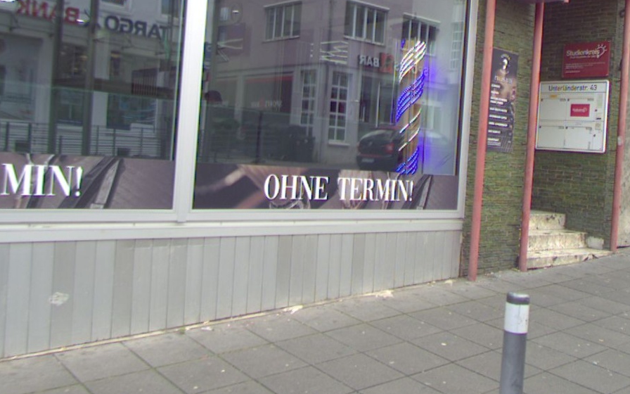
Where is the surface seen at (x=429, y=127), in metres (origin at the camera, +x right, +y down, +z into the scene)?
(1.12, -0.65, 6.73)

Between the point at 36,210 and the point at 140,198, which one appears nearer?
the point at 36,210

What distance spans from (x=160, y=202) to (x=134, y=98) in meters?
8.87

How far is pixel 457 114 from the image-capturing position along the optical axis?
6442mm

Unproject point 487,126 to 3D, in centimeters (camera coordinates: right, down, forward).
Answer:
(157, -62, 627)

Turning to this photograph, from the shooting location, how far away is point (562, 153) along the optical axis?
8448mm

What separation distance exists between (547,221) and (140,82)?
7.71 metres

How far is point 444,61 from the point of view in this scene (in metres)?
6.59

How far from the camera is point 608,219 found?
805cm

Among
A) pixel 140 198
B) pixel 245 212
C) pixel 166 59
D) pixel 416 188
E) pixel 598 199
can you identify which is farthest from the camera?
pixel 166 59

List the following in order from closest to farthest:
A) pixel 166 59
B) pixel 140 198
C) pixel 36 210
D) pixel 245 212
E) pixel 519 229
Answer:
pixel 36 210 → pixel 140 198 → pixel 245 212 → pixel 519 229 → pixel 166 59

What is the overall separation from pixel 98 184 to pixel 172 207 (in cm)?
52

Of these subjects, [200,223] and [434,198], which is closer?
[200,223]

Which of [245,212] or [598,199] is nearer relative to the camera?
[245,212]

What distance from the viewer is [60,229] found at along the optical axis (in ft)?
13.5

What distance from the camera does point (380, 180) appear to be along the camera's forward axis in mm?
5732

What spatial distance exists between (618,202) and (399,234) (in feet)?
11.5

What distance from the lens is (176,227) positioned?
456cm

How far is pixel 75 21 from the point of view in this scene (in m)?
14.6

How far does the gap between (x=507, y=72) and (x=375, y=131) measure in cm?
154

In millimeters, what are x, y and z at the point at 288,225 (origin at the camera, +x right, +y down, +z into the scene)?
(-187, 197, 5143)

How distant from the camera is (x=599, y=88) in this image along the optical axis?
26.5ft

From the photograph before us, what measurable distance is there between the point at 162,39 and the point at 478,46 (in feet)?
22.9
